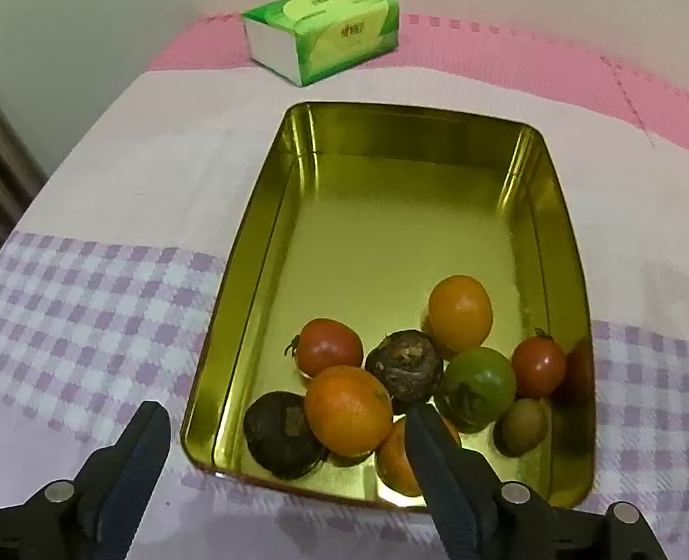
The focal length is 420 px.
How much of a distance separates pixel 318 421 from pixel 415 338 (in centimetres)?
6.5

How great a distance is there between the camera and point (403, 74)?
0.369 m

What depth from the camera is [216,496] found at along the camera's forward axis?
18.0cm

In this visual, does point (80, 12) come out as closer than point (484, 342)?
No

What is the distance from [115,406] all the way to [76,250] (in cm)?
13.6

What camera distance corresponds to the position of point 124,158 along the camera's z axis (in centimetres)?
32.2

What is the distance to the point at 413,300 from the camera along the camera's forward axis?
9.36 inches

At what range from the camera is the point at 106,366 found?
0.713 feet

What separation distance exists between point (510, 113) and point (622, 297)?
0.638 ft

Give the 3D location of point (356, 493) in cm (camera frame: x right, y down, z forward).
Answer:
(0.8, 10.2, 18.2)

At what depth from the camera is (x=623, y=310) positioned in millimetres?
230

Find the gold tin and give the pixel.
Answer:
(270,260)

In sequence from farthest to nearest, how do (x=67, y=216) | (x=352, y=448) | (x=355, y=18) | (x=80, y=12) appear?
1. (x=80, y=12)
2. (x=355, y=18)
3. (x=67, y=216)
4. (x=352, y=448)

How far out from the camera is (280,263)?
251 mm

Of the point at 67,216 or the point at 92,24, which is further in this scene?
the point at 92,24

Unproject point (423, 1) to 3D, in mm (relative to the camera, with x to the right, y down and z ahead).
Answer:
(113, -351, 438)

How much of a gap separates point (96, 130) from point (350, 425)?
38.4 cm

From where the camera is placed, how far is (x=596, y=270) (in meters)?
0.247
